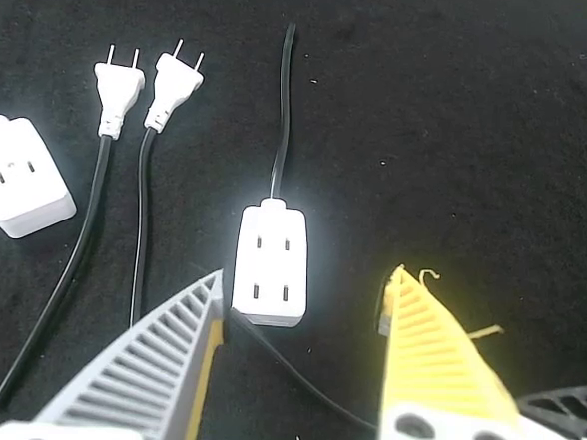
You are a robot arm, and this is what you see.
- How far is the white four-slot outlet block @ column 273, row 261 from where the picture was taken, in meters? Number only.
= 0.188
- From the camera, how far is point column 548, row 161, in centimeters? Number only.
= 27.5
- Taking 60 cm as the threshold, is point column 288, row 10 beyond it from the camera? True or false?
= false
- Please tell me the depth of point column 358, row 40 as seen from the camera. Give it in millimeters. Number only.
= 307
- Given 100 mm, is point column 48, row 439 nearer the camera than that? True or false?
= true
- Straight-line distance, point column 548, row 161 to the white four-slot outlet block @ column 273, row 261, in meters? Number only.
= 0.188
